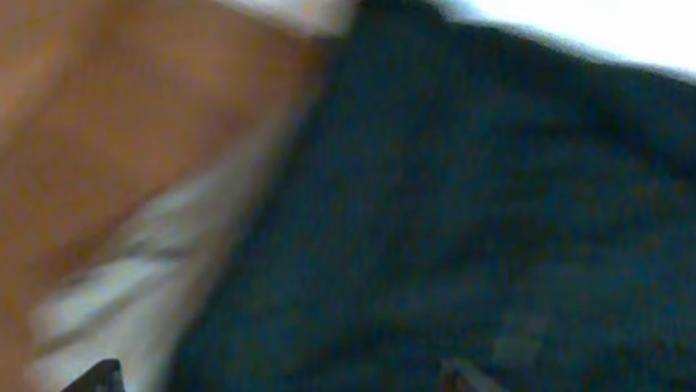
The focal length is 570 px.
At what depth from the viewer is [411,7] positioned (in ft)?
1.088

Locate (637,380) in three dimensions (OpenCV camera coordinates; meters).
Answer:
(0.133, 0.085, 0.277)

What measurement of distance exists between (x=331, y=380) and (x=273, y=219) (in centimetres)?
8.6

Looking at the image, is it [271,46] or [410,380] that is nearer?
[410,380]

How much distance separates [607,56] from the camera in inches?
11.92

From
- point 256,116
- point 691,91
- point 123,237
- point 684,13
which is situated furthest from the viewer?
point 256,116

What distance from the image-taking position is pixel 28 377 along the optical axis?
0.999 feet

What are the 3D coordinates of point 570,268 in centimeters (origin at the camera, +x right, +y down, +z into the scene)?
(10.8, 3.5, 29.1)

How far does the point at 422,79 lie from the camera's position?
322mm

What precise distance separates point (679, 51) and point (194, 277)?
0.866ft

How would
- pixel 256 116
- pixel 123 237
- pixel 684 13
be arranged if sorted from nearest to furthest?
pixel 684 13
pixel 123 237
pixel 256 116

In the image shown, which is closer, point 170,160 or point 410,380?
point 410,380

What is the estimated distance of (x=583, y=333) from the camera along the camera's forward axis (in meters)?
0.285

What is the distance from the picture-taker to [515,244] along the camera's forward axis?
0.968 feet

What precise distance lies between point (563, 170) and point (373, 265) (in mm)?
108

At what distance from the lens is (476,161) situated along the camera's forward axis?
1.003ft

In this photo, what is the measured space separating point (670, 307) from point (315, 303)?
0.168m

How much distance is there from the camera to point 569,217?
0.970 ft

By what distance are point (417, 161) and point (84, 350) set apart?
0.667 feet

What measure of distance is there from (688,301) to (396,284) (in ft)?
0.448

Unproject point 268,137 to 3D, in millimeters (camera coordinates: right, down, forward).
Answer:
(-52, -38, 365)

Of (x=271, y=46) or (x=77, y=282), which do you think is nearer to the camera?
(x=77, y=282)

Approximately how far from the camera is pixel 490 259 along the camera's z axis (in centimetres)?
29.4
